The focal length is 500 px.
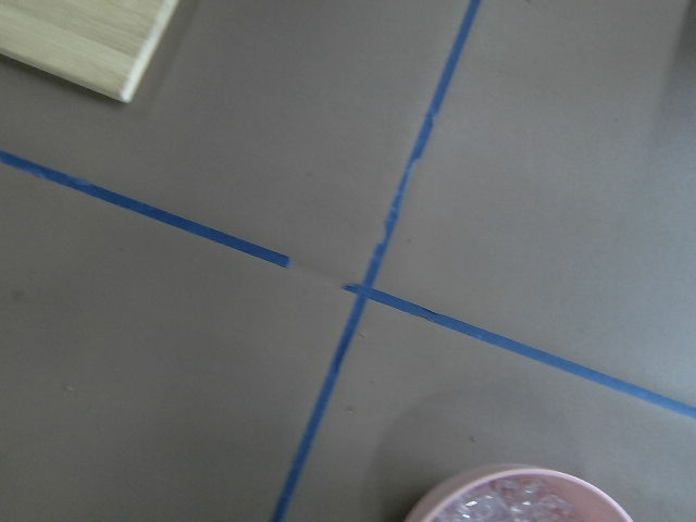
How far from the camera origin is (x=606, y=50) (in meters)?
0.498

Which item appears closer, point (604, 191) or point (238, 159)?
point (238, 159)

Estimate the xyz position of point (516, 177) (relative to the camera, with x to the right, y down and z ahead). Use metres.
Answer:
(0.157, -0.077, 0.474)

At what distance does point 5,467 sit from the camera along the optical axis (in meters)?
0.403

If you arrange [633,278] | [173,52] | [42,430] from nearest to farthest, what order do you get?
[42,430] < [173,52] < [633,278]

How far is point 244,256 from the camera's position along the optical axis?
440 mm

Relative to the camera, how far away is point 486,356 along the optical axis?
456 mm

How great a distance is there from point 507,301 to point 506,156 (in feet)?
0.450

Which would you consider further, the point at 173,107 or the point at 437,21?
the point at 437,21

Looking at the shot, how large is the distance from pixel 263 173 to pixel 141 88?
0.130 metres

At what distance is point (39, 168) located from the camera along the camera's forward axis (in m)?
0.427

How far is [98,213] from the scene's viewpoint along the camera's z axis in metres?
0.429

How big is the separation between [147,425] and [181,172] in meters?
0.217

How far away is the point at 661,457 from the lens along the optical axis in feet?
1.530

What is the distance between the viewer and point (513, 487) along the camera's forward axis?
16.23 inches

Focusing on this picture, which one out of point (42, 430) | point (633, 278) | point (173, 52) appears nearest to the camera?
point (42, 430)

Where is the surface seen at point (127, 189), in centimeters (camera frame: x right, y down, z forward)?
(-19.1, -6.0, 43.3)

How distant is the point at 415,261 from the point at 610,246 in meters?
0.191

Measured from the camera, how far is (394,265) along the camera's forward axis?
454 millimetres

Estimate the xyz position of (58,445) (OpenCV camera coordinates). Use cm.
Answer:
(-23.8, 15.2, 40.9)

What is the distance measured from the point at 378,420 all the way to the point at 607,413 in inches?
8.42

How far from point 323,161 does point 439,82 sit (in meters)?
0.136
